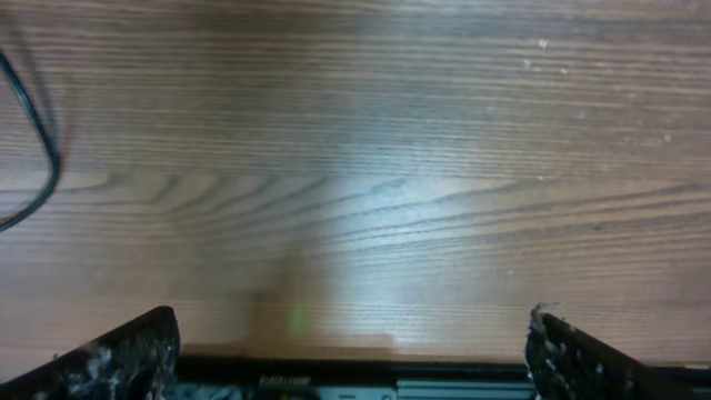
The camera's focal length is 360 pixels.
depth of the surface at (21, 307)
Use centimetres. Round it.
30
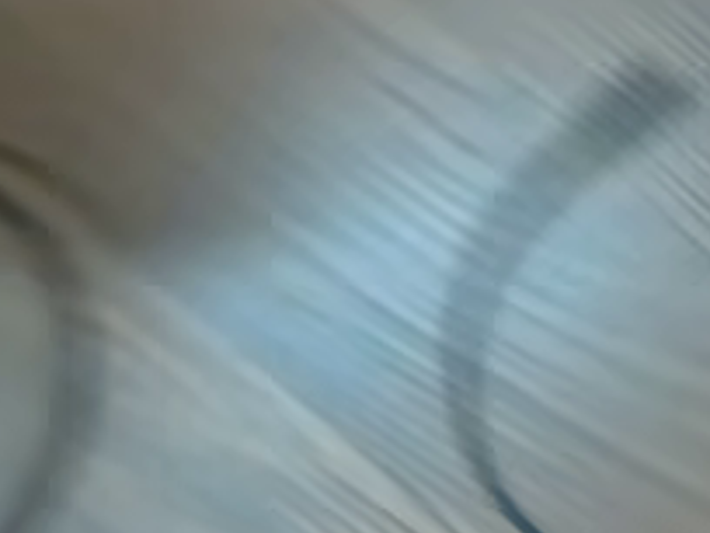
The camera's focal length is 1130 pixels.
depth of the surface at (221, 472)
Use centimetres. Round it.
37
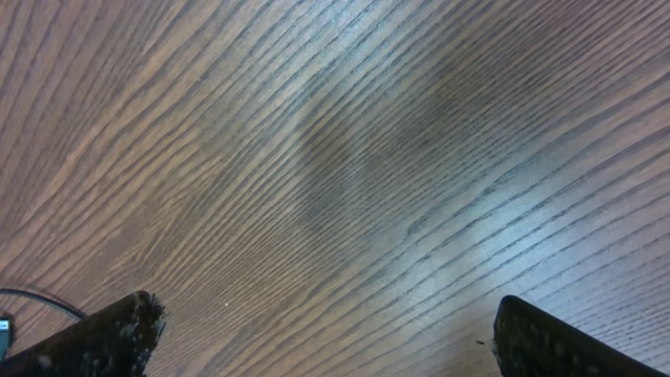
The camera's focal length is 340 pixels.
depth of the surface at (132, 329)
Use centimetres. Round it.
8
